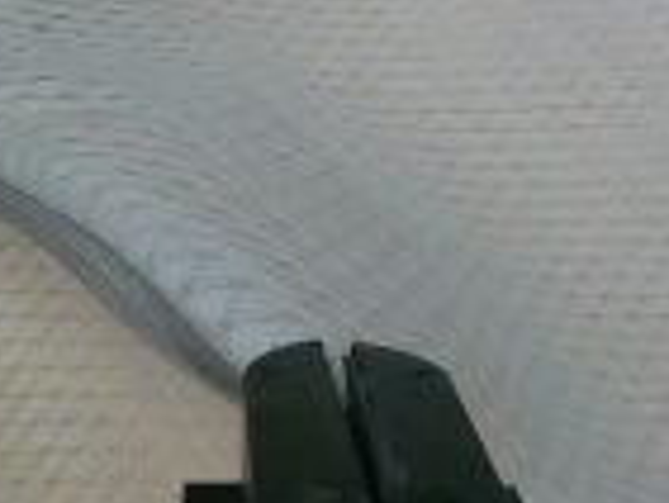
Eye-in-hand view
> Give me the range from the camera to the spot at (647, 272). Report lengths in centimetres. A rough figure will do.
23
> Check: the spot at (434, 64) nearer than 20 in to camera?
yes
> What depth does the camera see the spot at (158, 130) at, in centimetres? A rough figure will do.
23
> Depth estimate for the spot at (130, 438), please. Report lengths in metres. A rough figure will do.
0.20
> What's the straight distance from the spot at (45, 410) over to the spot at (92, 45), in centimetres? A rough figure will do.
10
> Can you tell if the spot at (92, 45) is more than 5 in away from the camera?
yes
